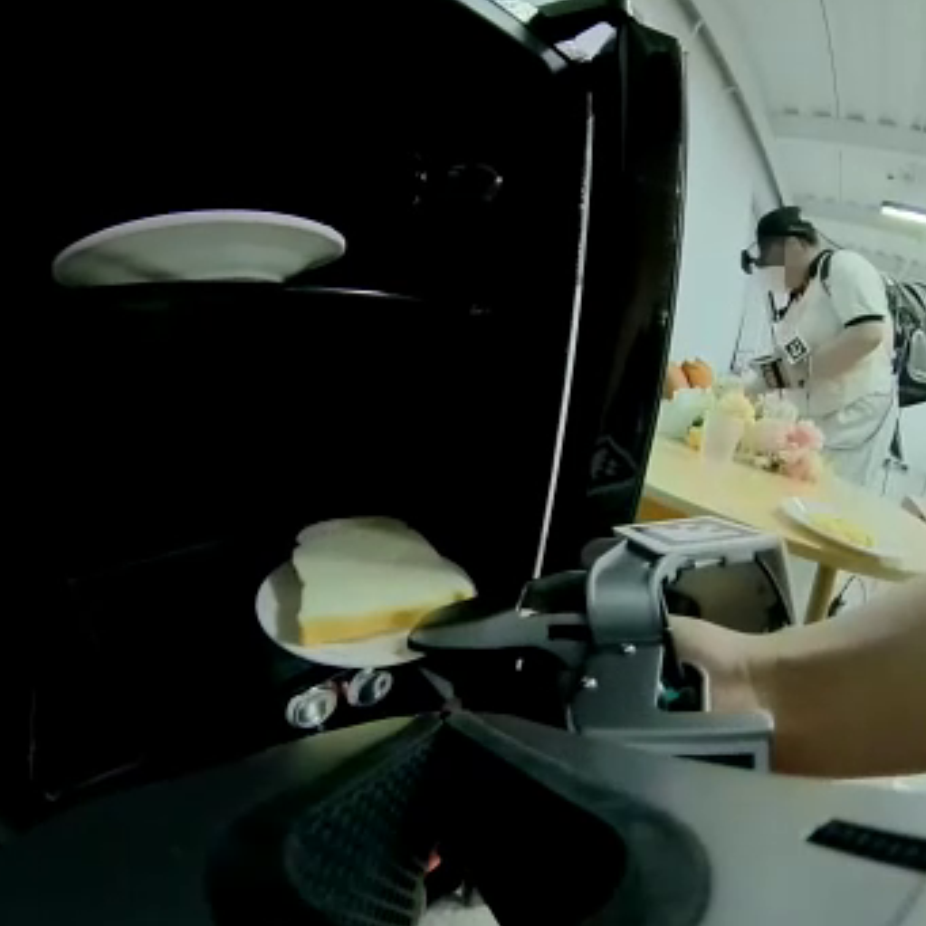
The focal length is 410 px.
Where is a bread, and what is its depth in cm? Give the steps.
Pixel: (370, 579)
Edges: (302, 587), (455, 567)
Apparent size = √((455 − 302)² + (587 − 567)²) = 154 px
Actual size ≈ 10.4 cm
Depth = focal length × actual size ÷ apparent size = 410 × 10.4 ÷ 154 = 27.7 cm
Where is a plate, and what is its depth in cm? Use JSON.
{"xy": [202, 245], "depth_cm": 11.6}
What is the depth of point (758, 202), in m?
2.459
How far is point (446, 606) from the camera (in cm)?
23.7
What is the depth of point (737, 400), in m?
0.618
